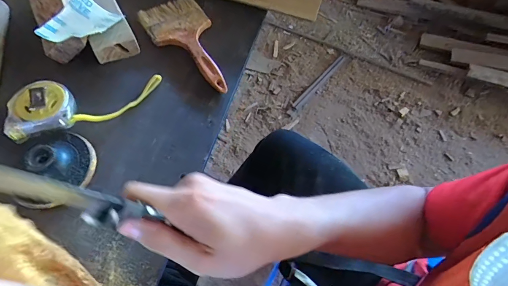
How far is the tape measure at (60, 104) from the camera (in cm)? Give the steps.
Endpoints: (4, 119), (161, 77)
Physical size ~ 20.1 cm
Apparent size = sqrt((161 - 4)**2 + (119 - 77)**2) = 163 px
Focal length ~ 320 px
Depth = focal length * physical size / apparent size = 320 * 20.1 / 163 = 39.5 cm
